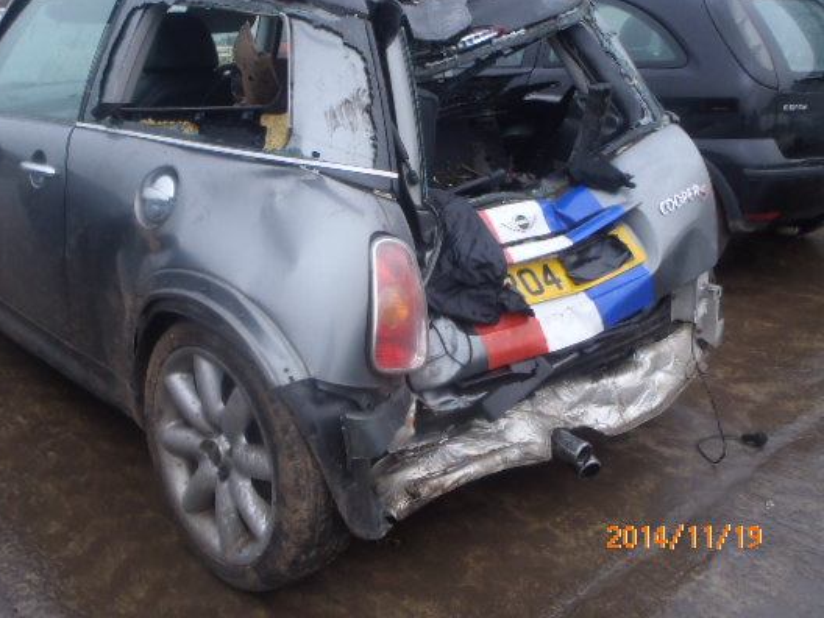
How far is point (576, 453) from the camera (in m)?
1.847
